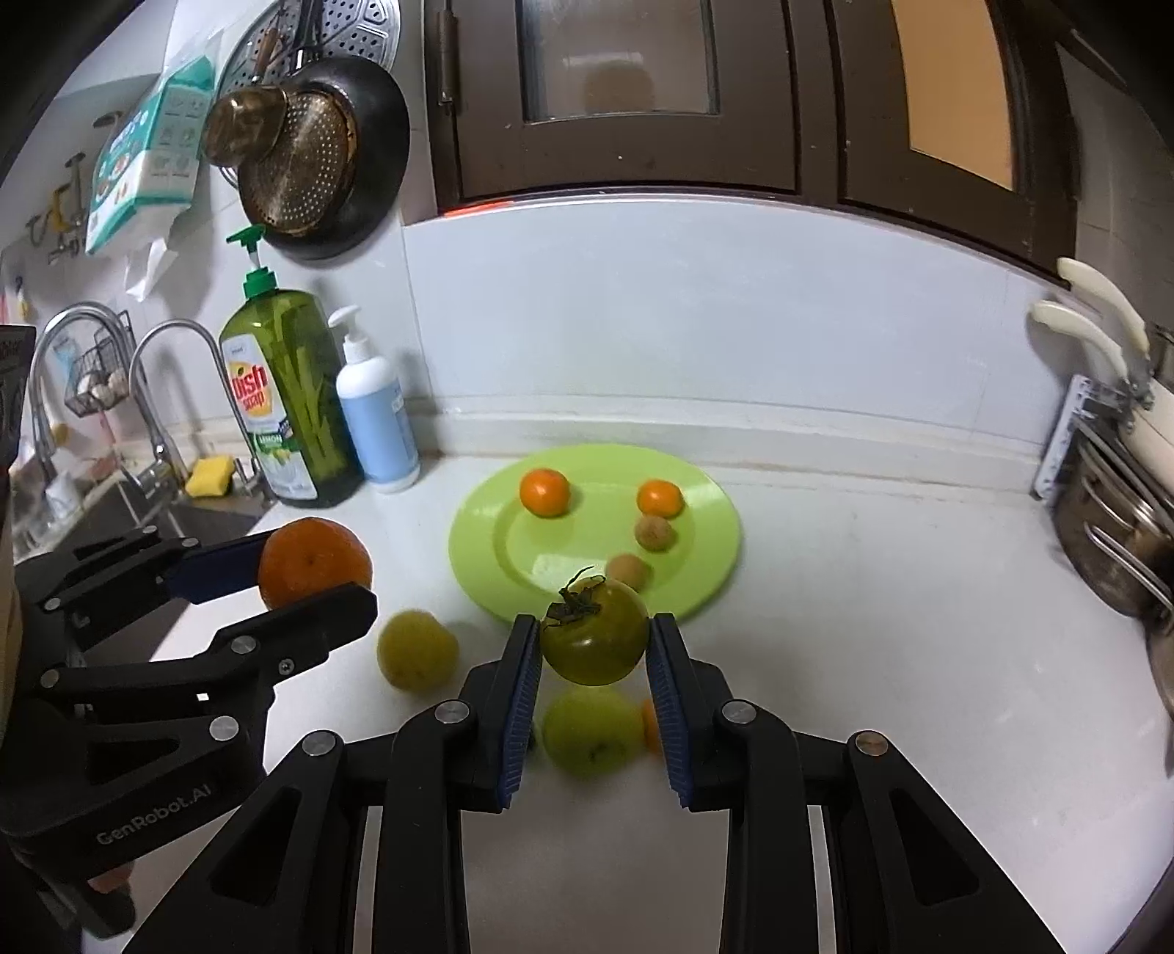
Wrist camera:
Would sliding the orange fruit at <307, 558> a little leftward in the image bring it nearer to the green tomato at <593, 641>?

no

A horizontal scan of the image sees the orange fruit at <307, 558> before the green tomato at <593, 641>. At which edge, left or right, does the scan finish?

right

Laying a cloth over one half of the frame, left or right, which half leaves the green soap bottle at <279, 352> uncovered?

right

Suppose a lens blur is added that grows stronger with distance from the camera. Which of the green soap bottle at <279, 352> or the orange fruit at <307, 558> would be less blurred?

the orange fruit

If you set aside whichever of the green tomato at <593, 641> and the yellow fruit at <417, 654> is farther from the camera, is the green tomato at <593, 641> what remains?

yes

